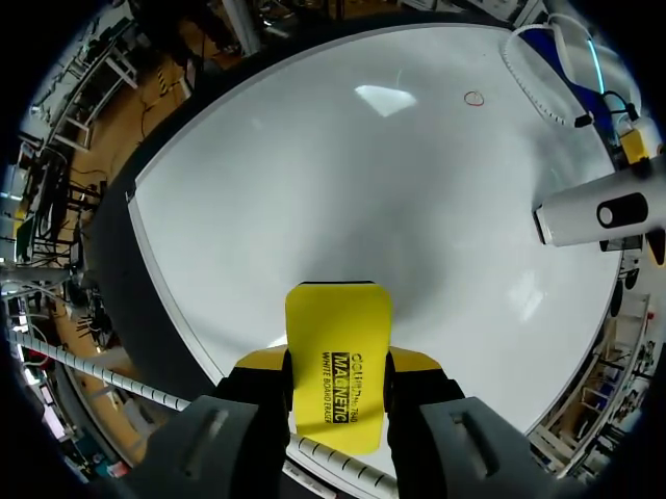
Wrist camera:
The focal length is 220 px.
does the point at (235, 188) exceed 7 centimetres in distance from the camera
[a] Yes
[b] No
[a]
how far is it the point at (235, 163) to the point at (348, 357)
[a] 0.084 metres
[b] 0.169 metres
[b]
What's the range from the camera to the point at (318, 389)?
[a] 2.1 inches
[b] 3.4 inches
[b]
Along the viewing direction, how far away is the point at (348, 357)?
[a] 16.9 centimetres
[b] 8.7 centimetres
[b]
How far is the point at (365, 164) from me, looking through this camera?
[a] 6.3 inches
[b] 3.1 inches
[a]
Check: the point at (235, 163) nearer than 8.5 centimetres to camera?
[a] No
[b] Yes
[a]
